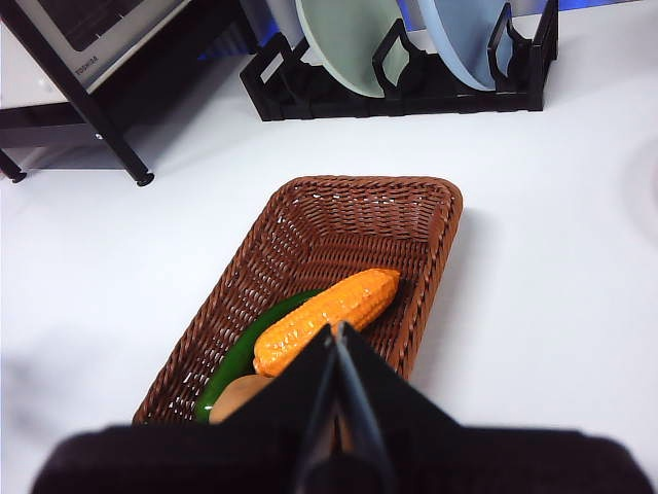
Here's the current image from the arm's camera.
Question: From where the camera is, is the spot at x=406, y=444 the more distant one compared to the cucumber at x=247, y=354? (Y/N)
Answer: N

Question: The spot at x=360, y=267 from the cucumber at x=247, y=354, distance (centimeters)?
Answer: 13.5

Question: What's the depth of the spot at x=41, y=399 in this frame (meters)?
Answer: 0.474

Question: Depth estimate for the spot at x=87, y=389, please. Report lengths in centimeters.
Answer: 46.4

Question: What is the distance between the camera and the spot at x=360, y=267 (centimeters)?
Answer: 44.4

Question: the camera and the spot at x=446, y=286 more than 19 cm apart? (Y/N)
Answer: Y

